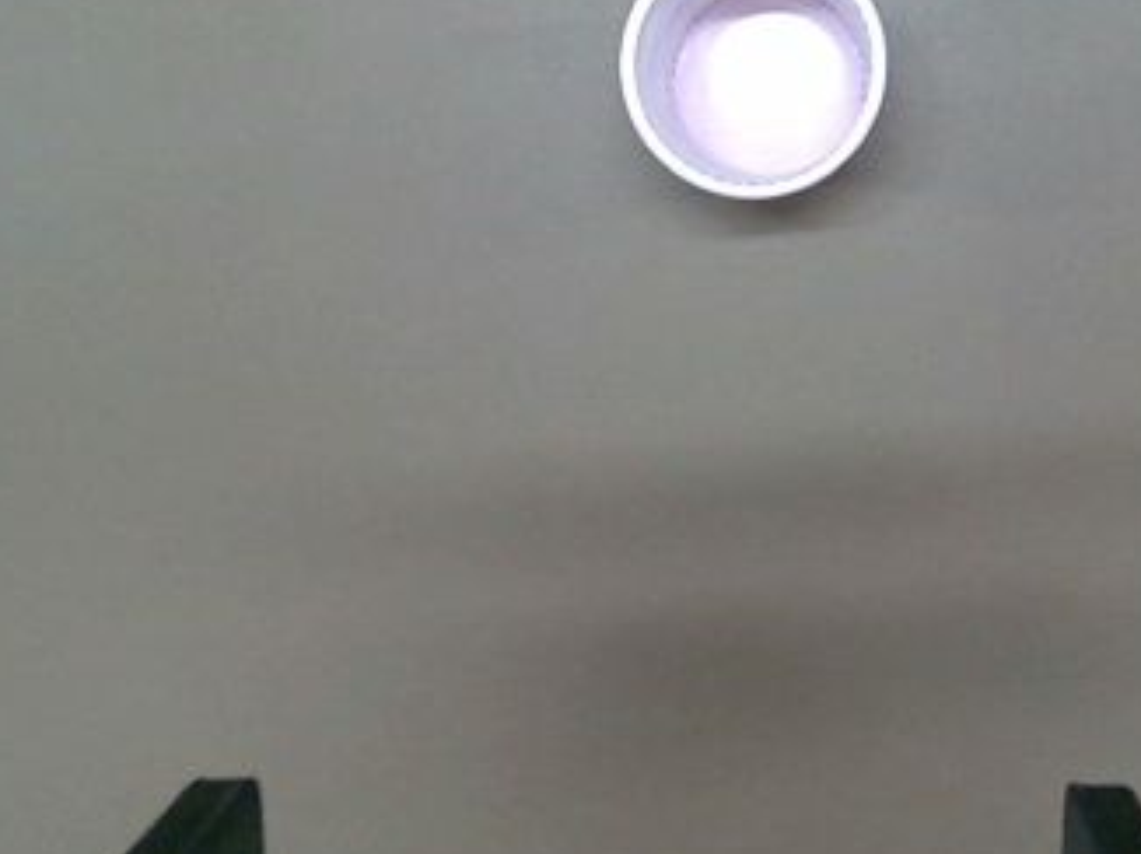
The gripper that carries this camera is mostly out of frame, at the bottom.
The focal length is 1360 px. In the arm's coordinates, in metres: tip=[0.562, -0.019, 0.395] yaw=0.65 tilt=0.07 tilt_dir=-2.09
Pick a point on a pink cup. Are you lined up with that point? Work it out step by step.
Pink cup: at (750, 68)
Where the gripper would land: (789, 341)
Offset right in the picture: about -0.014 m
Offset up in the picture: about 0.112 m
Picture right, in the arm's axes = (cos(yaw), sin(yaw)) = (cos(0.65), sin(0.65)) = (0.796, 0.605)
Picture up, in the arm's axes = (-sin(yaw), cos(yaw)) = (-0.605, 0.796)
Move = offset right * picture right + offset up * picture up = -0.014 * (0.796, 0.605) + 0.112 * (-0.605, 0.796) = (-0.079, 0.081) m
Goal = tip + move = (0.562, -0.019) + (-0.079, 0.081) = (0.483, 0.062) m
Length of the move = sqrt((-0.079)^2 + 0.081^2) = 0.113 m
Lined up (within 0.02 m)? 0.113 >= 0.02, so no
